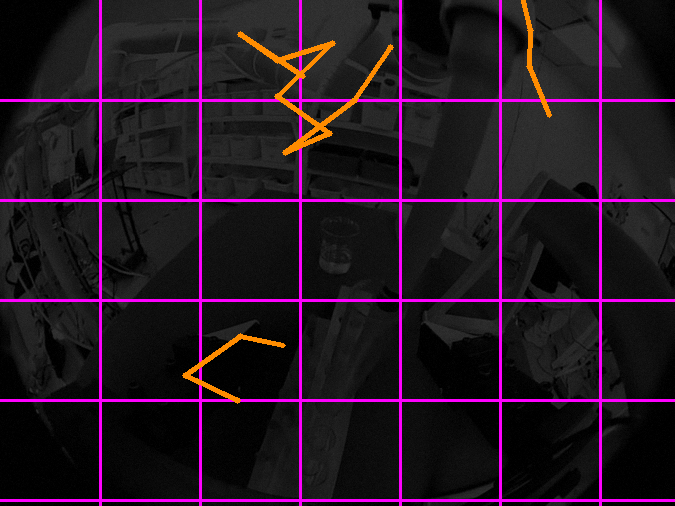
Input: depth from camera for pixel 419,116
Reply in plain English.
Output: Maybe 1.38 m.
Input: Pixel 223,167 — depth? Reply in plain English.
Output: Around 2.17 m.
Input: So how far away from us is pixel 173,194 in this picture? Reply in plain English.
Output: Around 2.26 m.
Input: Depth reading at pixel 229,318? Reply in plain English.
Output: 0.28 m.
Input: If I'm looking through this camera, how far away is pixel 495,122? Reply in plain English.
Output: Looks like 1.62 m.
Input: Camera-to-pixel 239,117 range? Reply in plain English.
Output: Depth: 1.58 m.
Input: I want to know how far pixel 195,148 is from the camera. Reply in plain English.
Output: Somewhere near 2.11 m.
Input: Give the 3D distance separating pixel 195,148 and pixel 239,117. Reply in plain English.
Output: approx 1.04 m
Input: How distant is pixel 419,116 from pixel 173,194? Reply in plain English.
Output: roughly 2.94 m
